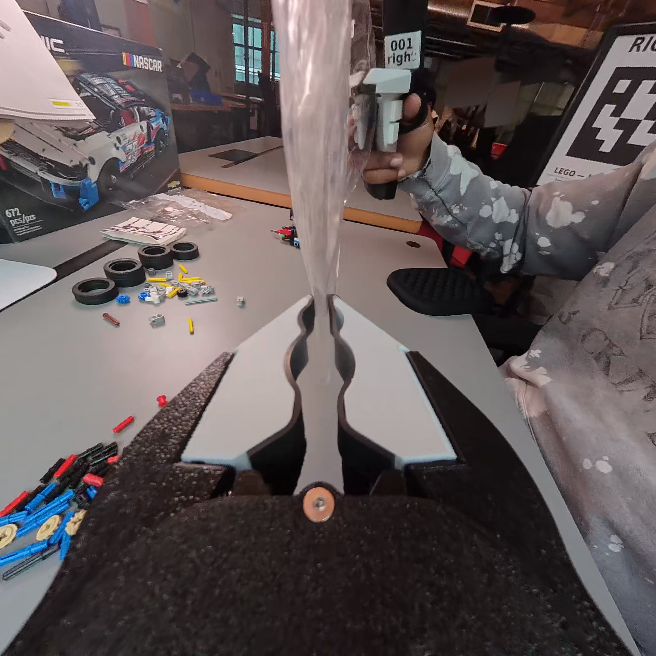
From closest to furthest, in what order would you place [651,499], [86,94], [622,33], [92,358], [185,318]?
1. [651,499]
2. [92,358]
3. [185,318]
4. [86,94]
5. [622,33]

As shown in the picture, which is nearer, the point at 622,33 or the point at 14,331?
the point at 14,331

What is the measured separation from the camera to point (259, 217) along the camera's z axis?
64.7cm

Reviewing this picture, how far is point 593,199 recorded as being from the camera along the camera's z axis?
33.8 centimetres

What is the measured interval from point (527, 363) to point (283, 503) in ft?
1.255

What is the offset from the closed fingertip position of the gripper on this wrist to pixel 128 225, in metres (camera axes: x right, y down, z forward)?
(-0.354, -0.167, 0.335)

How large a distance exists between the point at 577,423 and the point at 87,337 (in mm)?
487

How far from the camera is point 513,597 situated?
41mm

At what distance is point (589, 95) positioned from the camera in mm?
578

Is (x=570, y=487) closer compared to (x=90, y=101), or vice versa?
(x=570, y=487)

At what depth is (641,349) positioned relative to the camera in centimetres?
23.1

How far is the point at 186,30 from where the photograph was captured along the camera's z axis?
9.634ft

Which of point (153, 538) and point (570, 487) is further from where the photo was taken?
point (570, 487)

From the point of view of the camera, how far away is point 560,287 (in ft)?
3.382

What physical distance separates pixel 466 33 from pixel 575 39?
156.9cm

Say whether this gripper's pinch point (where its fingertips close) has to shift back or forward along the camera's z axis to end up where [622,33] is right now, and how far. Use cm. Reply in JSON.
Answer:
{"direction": "forward", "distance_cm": 37.2}

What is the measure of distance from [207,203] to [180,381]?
0.506m

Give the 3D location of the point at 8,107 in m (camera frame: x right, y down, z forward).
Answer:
(-0.338, -0.233, 0.291)

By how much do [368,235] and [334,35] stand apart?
0.588 m

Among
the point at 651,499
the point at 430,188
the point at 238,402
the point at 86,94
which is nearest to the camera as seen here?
the point at 238,402

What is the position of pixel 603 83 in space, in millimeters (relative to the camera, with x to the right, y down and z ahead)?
(560, -496, 559)

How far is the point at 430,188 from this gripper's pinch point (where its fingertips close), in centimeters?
33.0

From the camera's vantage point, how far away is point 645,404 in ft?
0.696

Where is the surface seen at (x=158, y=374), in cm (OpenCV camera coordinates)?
(-16.7, 4.6, 27.1)

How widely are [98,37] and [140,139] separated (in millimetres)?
142

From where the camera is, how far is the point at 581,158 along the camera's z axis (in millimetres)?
612

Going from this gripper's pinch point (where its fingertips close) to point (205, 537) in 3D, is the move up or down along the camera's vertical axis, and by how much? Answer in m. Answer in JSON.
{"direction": "down", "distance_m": 0.050}
